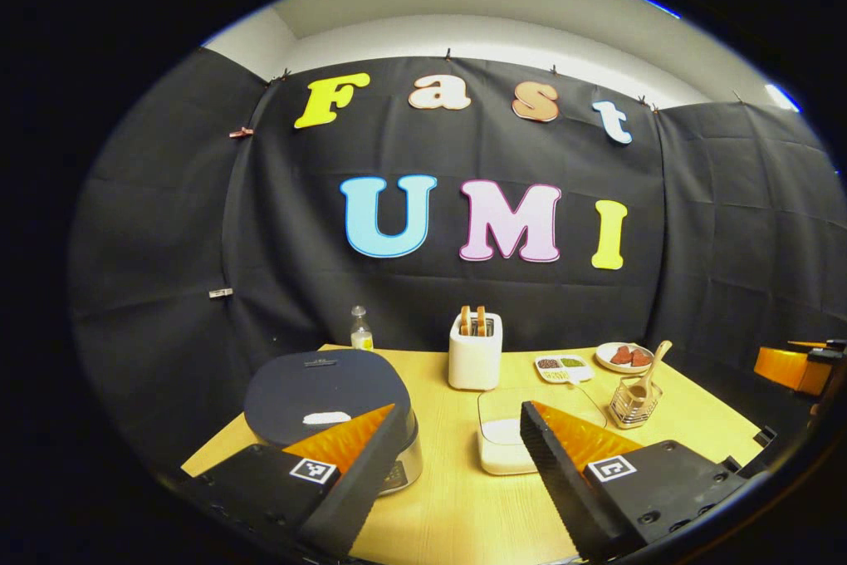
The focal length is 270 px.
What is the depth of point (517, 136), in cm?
78.4
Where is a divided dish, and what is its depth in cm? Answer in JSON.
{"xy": [563, 367], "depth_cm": 67.2}
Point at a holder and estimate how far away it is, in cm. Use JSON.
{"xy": [634, 400], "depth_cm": 35.5}
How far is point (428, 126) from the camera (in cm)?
76.9
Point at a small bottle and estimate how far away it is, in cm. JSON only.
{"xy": [359, 331], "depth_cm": 69.9}
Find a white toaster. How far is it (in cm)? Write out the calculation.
Position in the image: (476, 351)
Edges: (449, 347), (502, 349)
Span in the image = √((502 - 449)² + (349 - 347)²) = 53 px
Actual span ≈ 11.6 cm
Depth = focal length × actual span / span in the image = 270 × 11.6 / 53 = 59.1 cm
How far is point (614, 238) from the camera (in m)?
0.799
